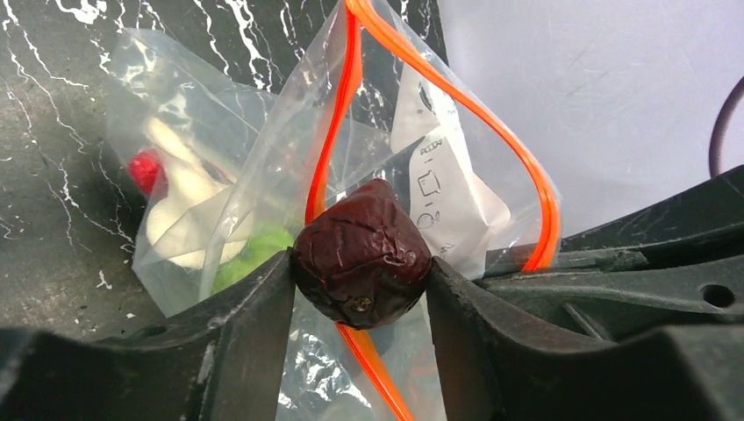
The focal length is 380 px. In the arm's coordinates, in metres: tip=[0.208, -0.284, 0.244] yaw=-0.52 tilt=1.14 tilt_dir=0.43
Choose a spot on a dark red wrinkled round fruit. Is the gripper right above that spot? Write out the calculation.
Dark red wrinkled round fruit: at (360, 253)
Where the gripper would land: (135, 230)
Offset right in the picture: about -0.019 m (as if seen from straight overhead; perspective puts the point's pixel right of the landing spot)
Offset up in the picture: about 0.007 m (as if seen from straight overhead; perspective puts the point's pixel below the landing spot)
Picture right, in the arm's axes = (cos(yaw), sin(yaw)) = (cos(-0.52), sin(-0.52)) = (0.868, -0.497)
Picture up, in the arm's axes = (-sin(yaw), cos(yaw)) = (0.497, 0.868)
Move = offset right * picture right + offset up * picture up = -0.019 * (0.868, -0.497) + 0.007 * (0.497, 0.868) = (-0.013, 0.016) m
Target = tip + move = (0.208, -0.284) + (-0.013, 0.016) = (0.195, -0.268) m
Length of the move = sqrt((-0.013)^2 + 0.016^2) = 0.021 m
Lined up (within 0.02 m)? 0.021 >= 0.02, so no
